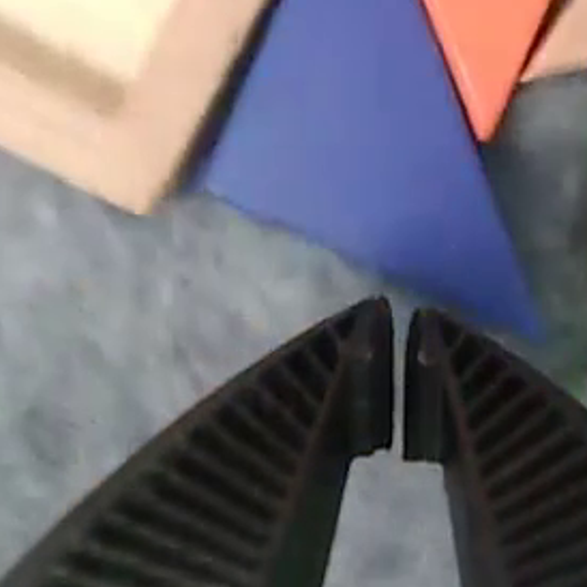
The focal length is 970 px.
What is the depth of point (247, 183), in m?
0.125
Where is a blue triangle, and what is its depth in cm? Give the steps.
Position in the image: (345, 146)
Edges: (202, 184), (453, 90)
Size in the image = √((453 - 202)² + (184 - 90)²) = 268 px
Physical size ≈ 3.5 cm
Distance from the camera = focal length · physical size / size in the image = 970 · 3.5 / 268 = 12.7 cm
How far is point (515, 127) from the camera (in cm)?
13.3
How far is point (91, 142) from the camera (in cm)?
12.3
